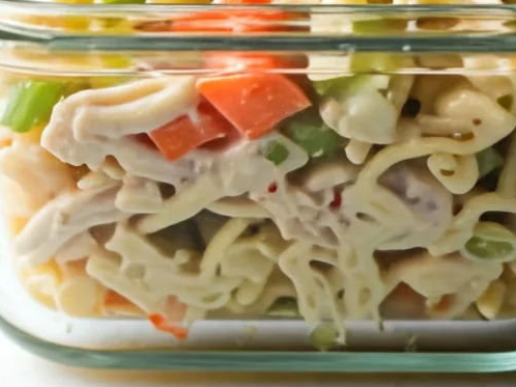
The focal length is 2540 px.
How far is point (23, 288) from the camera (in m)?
0.45
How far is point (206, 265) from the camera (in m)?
0.44
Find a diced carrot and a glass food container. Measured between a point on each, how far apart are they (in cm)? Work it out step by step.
Diced carrot: at (254, 100), depth ≈ 42.0 cm
Glass food container: at (267, 196), depth ≈ 42.8 cm
Gap across the image ≈ 1.7 cm
Depth gap = 42.8 - 42.0 = 0.8 cm
Distance = √(gap across the image² + depth gap²) = √(1.7² + 0.8²) = 1.9 cm
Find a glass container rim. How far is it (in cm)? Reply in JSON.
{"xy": [297, 28], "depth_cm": 42.0}
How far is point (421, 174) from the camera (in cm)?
43.0
